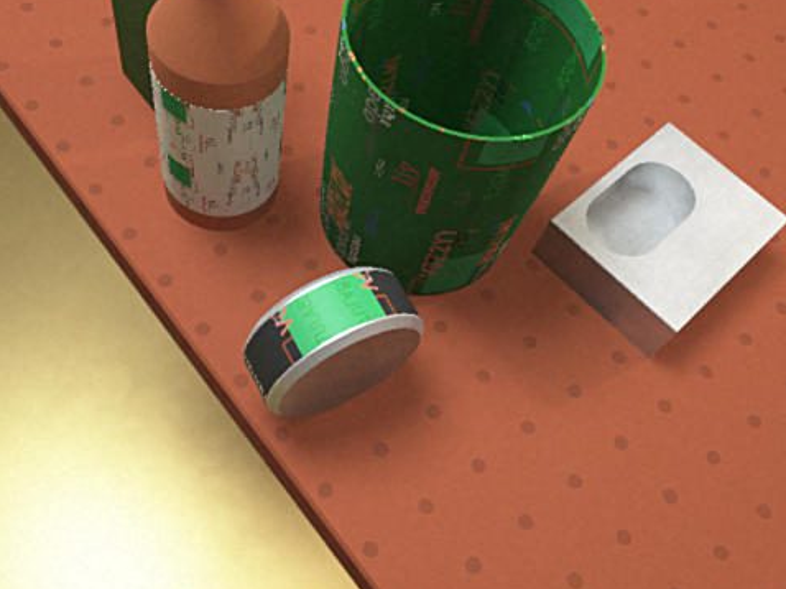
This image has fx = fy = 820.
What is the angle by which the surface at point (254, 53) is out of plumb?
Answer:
Approximately 31 degrees
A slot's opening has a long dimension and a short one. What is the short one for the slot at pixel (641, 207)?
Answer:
Approximately 1.7 in
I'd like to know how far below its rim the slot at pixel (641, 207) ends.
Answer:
Approximately 1.0 in
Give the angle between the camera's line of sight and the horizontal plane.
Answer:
Approximately 59 degrees
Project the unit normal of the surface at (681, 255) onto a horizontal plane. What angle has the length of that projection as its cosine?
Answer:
Approximately 90 degrees
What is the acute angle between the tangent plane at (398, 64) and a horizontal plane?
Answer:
Approximately 88 degrees
